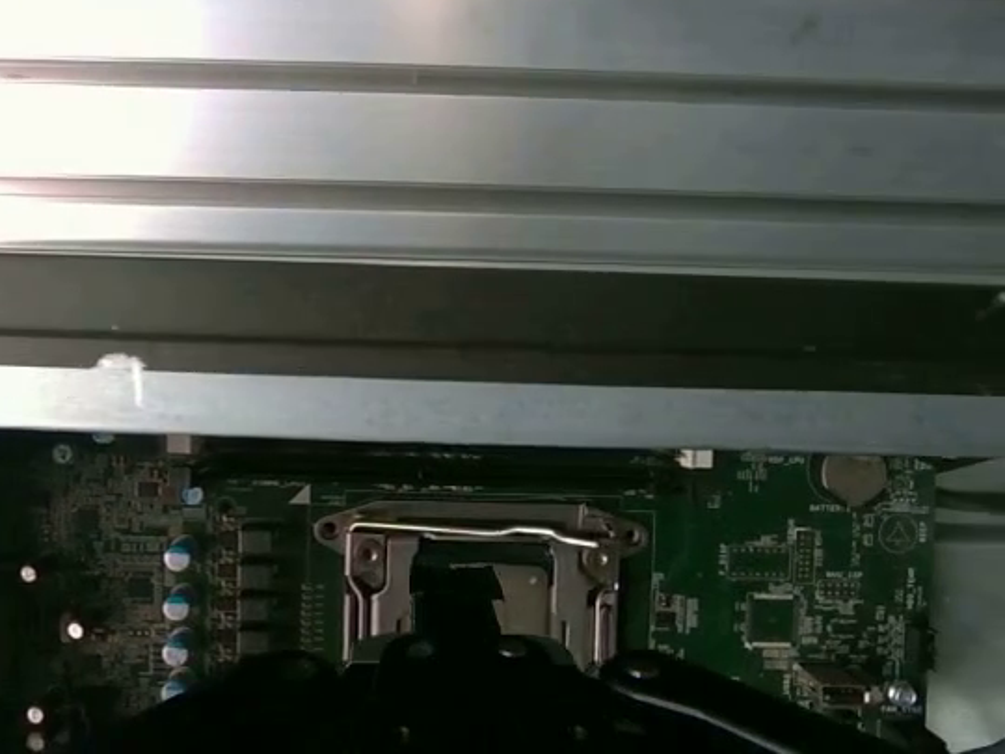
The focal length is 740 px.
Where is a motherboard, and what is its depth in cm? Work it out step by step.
Position in the image: (159, 566)
Edges: (8, 585), (929, 587)
Size in the image = sqrt((929 - 8)^2 + (587 - 585)^2) = 921 px
True size: about 28.8 cm
Distance from the camera = focal length * true size / size in the image = 740 * 28.8 / 921 = 23.1 cm
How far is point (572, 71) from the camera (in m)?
0.255
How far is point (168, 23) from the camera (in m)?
0.253
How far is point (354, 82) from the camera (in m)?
0.255
